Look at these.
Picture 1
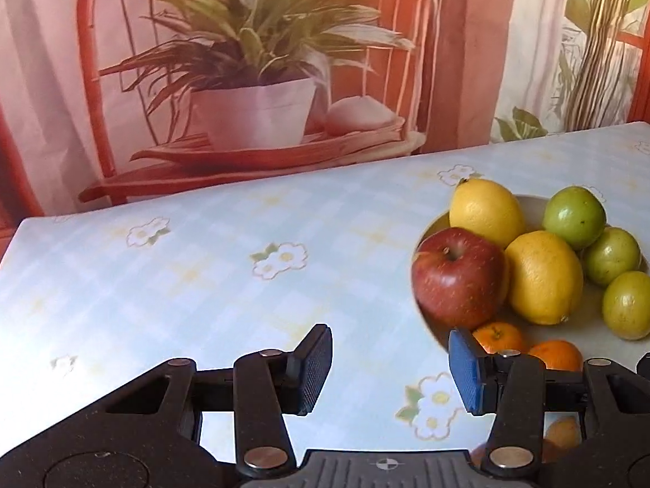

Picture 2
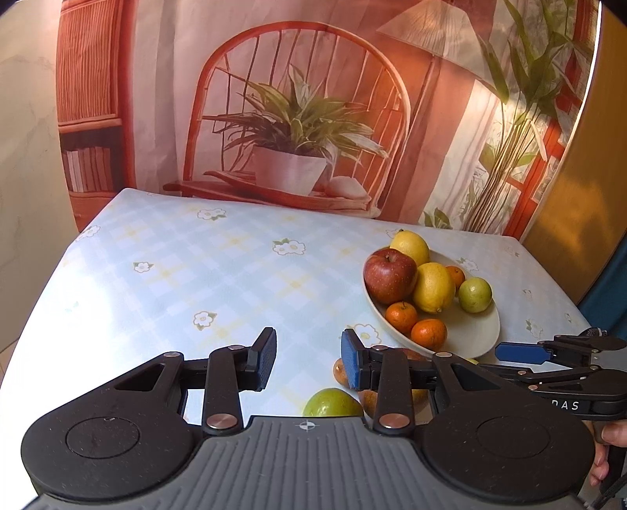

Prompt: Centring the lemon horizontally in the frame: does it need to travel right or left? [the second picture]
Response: left

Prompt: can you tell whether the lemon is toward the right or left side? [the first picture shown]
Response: right

